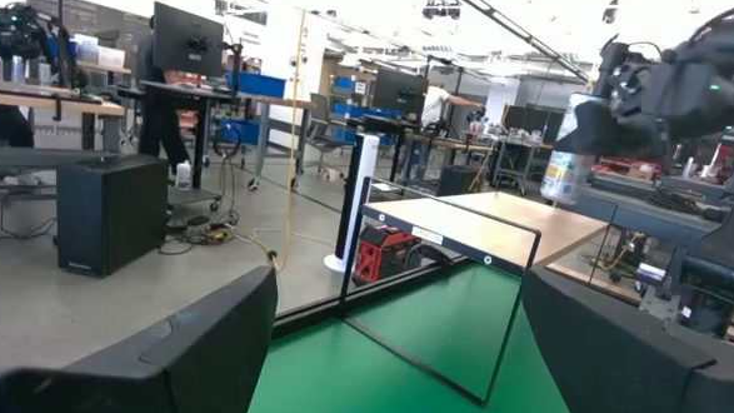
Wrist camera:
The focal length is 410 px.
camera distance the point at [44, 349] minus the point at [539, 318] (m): 1.12
